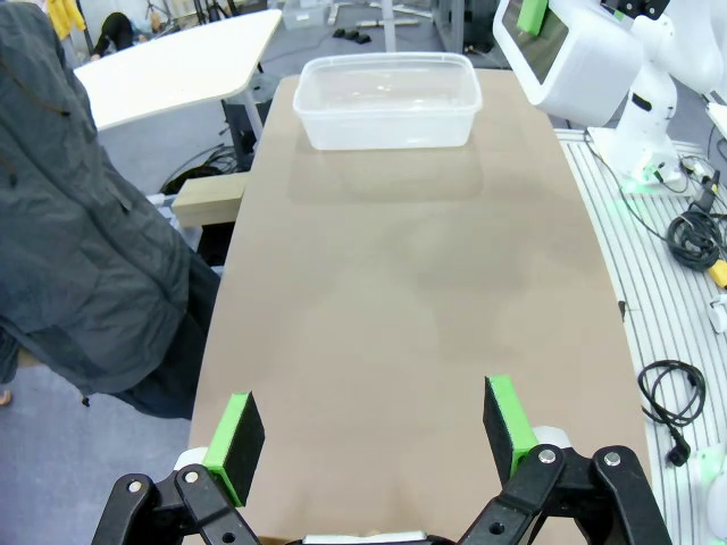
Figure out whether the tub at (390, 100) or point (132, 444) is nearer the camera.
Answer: The tub at (390, 100).
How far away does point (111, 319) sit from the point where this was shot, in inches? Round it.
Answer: Around 21 inches.
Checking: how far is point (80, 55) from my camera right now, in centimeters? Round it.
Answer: Around 317 centimeters.
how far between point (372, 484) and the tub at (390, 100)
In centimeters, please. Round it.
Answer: Around 72 centimeters.
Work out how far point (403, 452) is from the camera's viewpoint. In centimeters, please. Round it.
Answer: Around 46 centimeters.
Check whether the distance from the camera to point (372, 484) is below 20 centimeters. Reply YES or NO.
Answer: NO.
